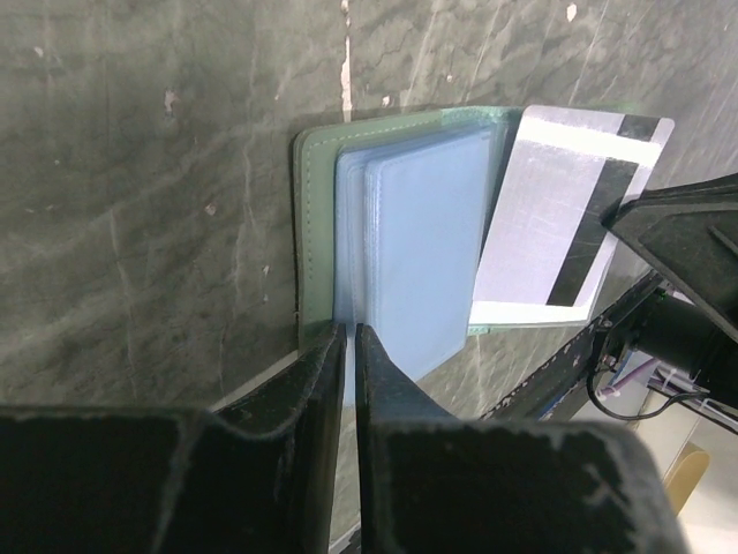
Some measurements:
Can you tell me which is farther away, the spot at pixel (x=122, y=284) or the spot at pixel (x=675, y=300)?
spot at pixel (x=675, y=300)
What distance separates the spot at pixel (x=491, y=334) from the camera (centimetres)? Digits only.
24.9
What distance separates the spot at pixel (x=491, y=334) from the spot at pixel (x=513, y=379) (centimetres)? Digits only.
7.0
